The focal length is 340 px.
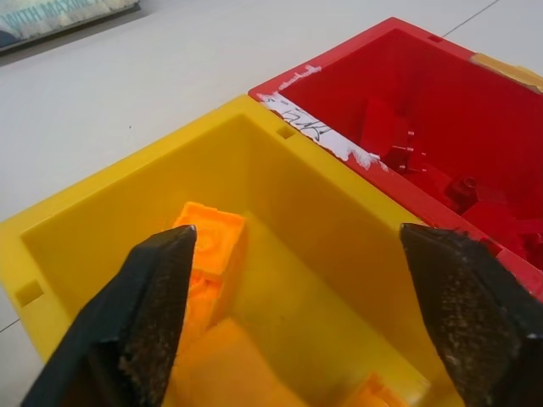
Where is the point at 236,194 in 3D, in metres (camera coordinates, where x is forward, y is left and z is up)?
(0.178, 0.018, 0.006)

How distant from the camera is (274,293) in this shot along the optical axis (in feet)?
0.570

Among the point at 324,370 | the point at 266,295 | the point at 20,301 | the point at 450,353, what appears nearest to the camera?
the point at 450,353

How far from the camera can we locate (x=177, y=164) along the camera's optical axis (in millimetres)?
141

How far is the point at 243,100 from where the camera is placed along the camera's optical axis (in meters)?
0.154

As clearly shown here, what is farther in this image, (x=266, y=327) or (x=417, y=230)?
(x=266, y=327)

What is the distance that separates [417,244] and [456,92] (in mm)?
139

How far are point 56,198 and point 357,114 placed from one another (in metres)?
0.174

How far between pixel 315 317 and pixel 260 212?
0.062 metres

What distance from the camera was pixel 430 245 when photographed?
0.084 m

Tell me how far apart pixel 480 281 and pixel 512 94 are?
0.153 m

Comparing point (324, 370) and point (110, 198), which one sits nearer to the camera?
point (110, 198)

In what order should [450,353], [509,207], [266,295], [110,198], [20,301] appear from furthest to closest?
[509,207] > [266,295] > [110,198] > [20,301] > [450,353]

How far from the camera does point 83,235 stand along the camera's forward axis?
127mm

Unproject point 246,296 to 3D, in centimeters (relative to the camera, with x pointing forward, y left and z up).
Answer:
(17.3, 1.3, -4.7)

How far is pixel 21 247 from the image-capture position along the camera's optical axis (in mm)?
110

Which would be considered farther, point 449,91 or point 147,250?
point 449,91

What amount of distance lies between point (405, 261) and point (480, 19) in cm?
37.5

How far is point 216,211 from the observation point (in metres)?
0.155

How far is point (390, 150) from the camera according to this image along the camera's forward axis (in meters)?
0.199

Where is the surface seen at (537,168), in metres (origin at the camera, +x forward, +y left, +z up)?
(0.180, -0.145, 0.020)

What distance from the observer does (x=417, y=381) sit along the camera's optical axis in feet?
0.491

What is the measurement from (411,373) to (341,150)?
4.21 inches
